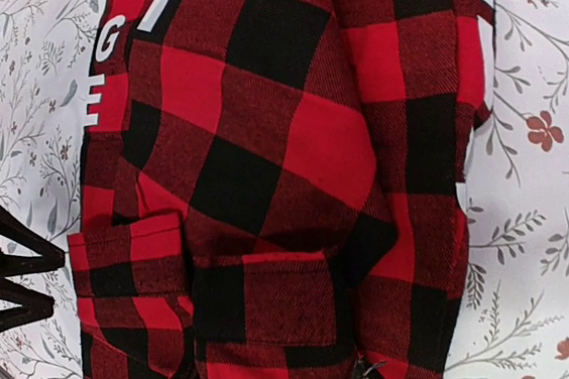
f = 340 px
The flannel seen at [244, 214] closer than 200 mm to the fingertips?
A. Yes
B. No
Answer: A.
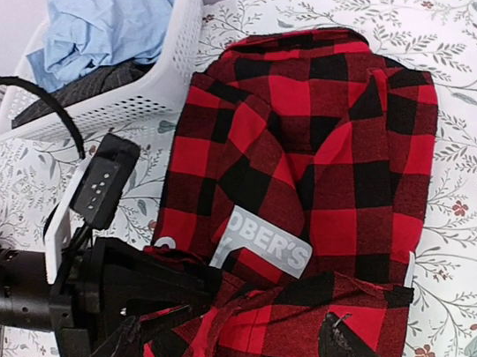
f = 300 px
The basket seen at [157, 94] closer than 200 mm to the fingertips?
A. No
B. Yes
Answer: A.
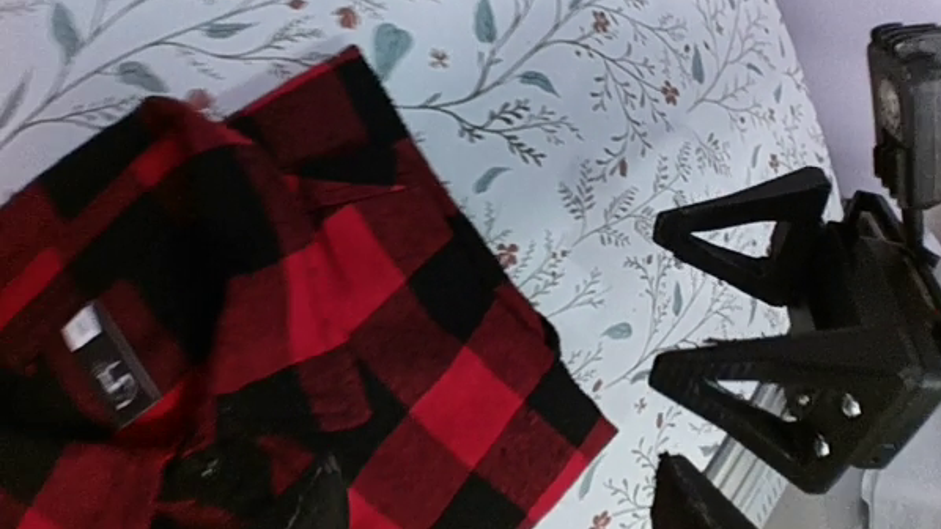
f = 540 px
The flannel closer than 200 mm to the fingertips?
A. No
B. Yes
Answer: B.
